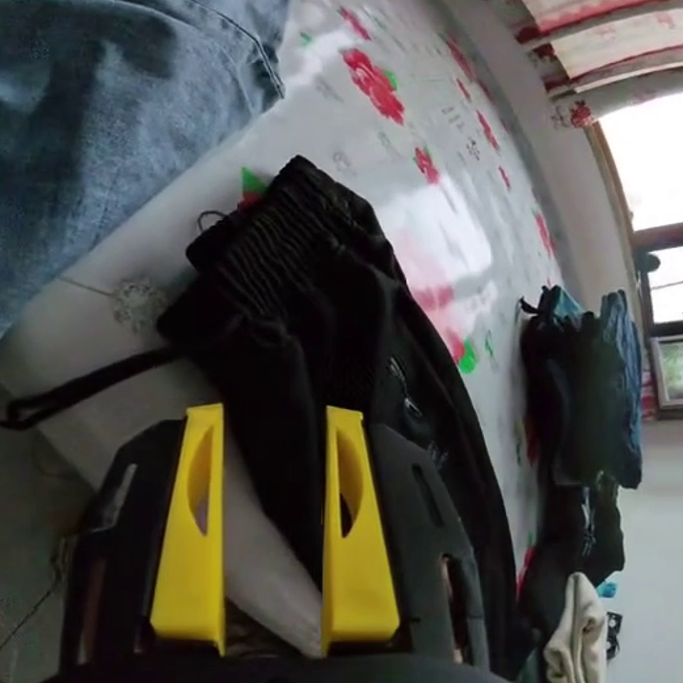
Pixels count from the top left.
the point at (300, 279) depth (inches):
9.3
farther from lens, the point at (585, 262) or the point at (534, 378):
point at (585, 262)
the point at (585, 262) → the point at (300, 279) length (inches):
88.4
